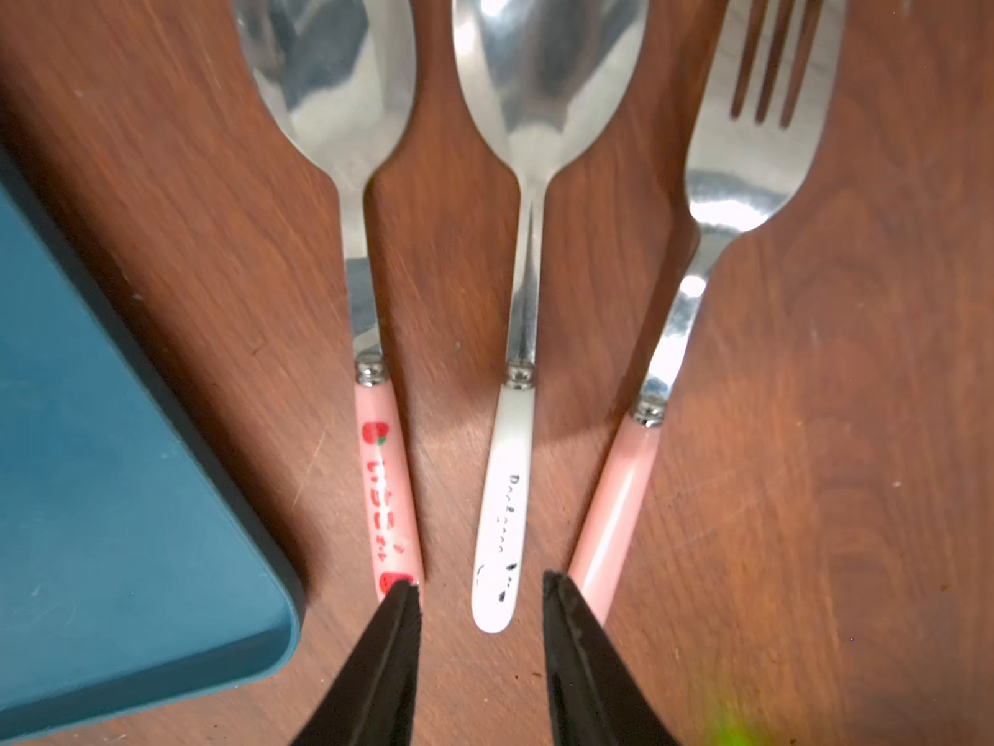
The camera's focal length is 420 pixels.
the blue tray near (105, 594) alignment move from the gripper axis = left 0.135 m, down 0.045 m
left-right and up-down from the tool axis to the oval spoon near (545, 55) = right 0.011 m, up 0.102 m
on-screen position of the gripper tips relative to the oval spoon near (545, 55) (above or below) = below
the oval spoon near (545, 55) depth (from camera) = 0.082 m
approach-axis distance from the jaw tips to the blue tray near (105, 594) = 0.034 m
